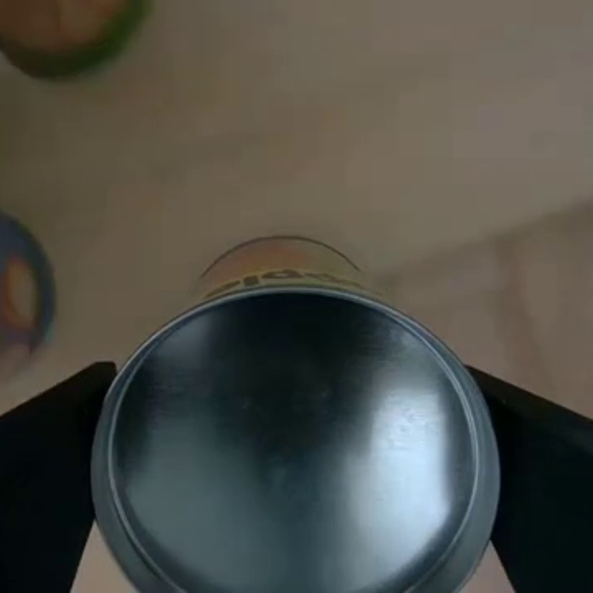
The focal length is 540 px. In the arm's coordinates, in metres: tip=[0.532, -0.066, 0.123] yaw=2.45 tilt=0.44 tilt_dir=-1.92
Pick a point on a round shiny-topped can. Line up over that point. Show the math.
Round shiny-topped can: at (297, 468)
Going straight down, the gripper lands at: (293, 394)
Gap right in the image ≈ 0.002 m
Gap up in the image ≈ -0.010 m
Image right, in the arm's axes = (cos(yaw), sin(yaw)) = (cos(2.45), sin(2.45)) = (-0.770, 0.638)
Image up, in the arm's axes = (-sin(yaw), cos(yaw)) = (-0.638, -0.770)
Move = gap right · image right + gap up · image up = 0.002 · (-0.770, 0.638) + (-0.010) · (-0.638, -0.770) = (0.005, 0.009) m
New position = tip + move = (0.532, -0.066) + (0.005, 0.009) = (0.537, -0.057) m
Distance to move = √(0.005² + 0.009²) = 0.010 m
Lined up before moving (within 0.02 m)? 0.010 < 0.02, so yes
